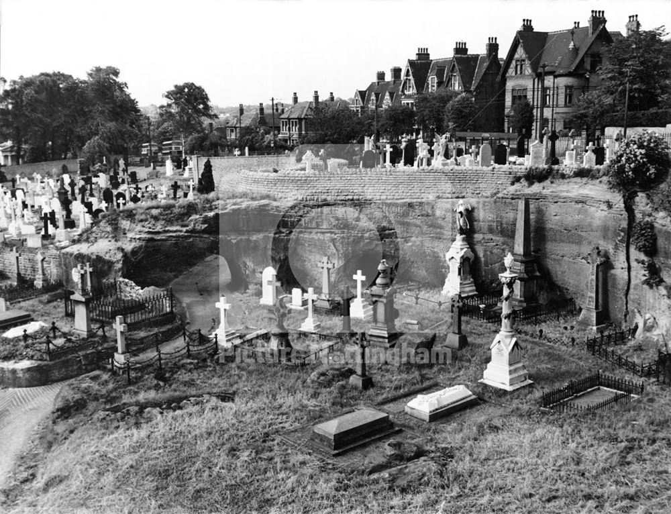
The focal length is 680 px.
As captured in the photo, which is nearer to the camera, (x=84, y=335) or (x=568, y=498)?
(x=568, y=498)

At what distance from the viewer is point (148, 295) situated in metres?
25.5

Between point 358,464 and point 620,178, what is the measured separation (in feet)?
46.6

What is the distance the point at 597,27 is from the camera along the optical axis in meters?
42.2

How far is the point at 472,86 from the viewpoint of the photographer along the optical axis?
162 feet

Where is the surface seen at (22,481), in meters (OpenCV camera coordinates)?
(-5.94, 4.26, 12.99)

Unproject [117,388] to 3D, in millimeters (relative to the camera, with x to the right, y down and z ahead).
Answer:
(-5398, 3269, 16969)

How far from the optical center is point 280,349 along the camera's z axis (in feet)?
62.4

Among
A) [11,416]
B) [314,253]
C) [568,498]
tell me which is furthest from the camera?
[314,253]

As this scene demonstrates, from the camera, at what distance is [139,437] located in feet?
45.1

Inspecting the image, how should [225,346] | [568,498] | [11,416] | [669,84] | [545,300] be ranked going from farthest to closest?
[669,84] → [545,300] → [225,346] → [11,416] → [568,498]

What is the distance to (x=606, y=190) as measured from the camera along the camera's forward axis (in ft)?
74.6

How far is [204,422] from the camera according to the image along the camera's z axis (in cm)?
1442

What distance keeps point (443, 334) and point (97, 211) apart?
18683mm

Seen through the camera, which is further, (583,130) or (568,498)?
(583,130)

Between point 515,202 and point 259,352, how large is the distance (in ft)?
38.4

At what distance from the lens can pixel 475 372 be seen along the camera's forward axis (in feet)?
57.5

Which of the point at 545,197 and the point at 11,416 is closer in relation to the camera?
the point at 11,416

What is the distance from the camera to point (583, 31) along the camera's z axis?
43.4 m

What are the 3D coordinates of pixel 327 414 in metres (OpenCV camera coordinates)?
(-0.17, 3.45, 15.01)

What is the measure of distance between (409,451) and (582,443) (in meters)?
3.43

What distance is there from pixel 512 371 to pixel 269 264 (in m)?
14.6

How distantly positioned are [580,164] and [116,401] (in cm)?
1814
